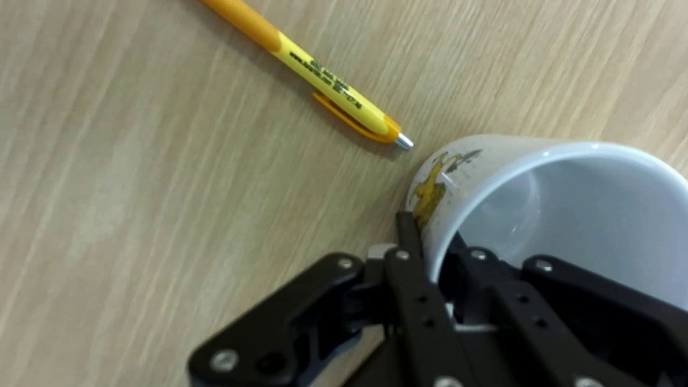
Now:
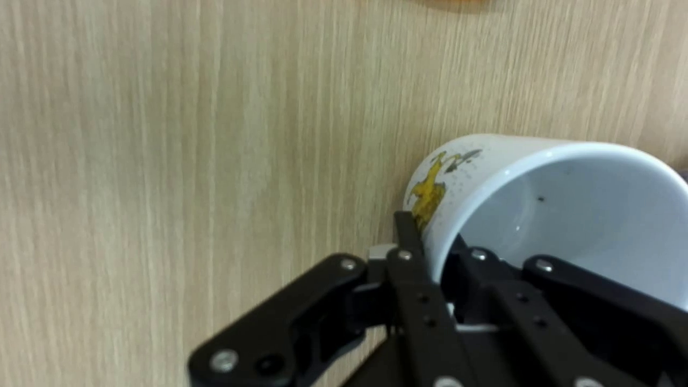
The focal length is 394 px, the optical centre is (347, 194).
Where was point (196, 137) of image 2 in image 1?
[49, 159]
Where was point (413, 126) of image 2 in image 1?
[288, 225]
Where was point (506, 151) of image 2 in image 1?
moved
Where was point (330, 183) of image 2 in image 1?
[184, 252]
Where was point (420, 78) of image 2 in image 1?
[309, 183]
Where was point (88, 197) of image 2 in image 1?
out of view
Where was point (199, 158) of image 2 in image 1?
[43, 181]
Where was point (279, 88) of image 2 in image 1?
[162, 142]
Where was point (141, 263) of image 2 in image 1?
out of view
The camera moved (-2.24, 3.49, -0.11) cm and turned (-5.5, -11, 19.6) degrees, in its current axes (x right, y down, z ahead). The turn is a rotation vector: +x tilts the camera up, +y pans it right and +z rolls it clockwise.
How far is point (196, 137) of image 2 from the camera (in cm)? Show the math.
Same point in image 1: (49, 159)
Lens distortion: small
Without the rotation = (49, 159) rotated by (5.5, 11, -19.6) degrees = (151, 207)
Disparity in y = 207 − 137 = 70 px
Pixels from centre = 207 − 194 = 13 px
Depth = (focal length × move down − pixels from centre × move ahead) / disparity = (394 × 3.49 − 13 × (-0.11)) / 70 = (1375.06 − (-1.43)) / 70 = 1376.49 / 70 = 19.7 cm
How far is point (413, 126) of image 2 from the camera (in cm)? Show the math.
Same point in image 1: (288, 225)
Lens distortion: small
Without the rotation = (288, 225) rotated by (5.5, 11, -19.6) degrees = (370, 193)
Disparity in y = 193 − 126 = 67 px
Pixels from centre = 193 − 194 = -1 px
Depth = (focal length × move down − pixels from centre × move ahead) / disparity = (394 × 3.49 − (-1) × (-0.11)) / 67 = (1375.06 − 0.11) / 67 = 1374.95 / 67 = 20.5 cm
